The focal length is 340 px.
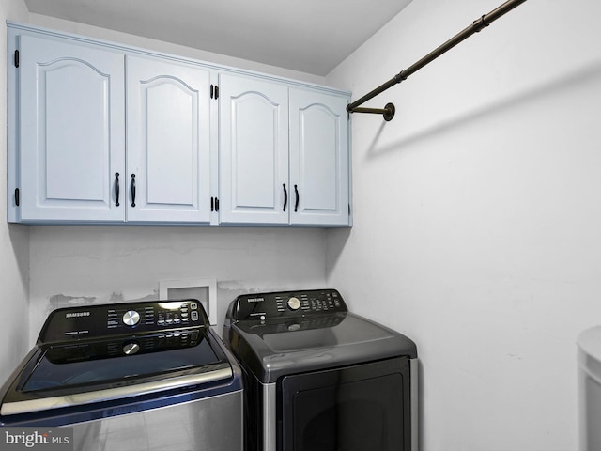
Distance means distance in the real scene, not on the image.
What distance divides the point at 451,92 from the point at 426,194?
42cm

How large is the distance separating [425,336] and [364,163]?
3.16ft

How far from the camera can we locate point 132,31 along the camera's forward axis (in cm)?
181

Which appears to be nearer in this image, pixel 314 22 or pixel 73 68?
pixel 73 68

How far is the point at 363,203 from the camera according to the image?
1925mm

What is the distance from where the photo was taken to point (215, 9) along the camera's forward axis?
163 cm

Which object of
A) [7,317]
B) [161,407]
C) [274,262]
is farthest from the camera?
[274,262]

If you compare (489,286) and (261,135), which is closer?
(489,286)

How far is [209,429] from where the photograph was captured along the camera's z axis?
1115 millimetres

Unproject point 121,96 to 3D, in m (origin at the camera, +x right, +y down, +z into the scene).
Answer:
(-0.80, -0.58, 1.50)

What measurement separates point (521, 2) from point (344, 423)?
150 centimetres

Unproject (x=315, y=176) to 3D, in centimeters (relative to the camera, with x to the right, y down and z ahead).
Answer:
(8, -28, 193)

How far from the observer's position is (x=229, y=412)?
1146 millimetres

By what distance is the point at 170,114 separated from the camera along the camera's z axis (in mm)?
1596

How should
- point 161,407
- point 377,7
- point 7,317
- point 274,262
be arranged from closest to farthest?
point 161,407
point 7,317
point 377,7
point 274,262

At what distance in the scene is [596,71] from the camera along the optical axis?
904 millimetres

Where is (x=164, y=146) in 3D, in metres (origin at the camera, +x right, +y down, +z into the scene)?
(-0.64, -0.37, 1.58)

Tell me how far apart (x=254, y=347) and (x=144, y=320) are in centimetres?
59

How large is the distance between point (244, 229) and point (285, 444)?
121 cm

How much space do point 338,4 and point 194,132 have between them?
92cm

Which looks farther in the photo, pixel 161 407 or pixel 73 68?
pixel 73 68

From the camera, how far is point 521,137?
109 centimetres

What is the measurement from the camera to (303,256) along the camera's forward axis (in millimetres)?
2285
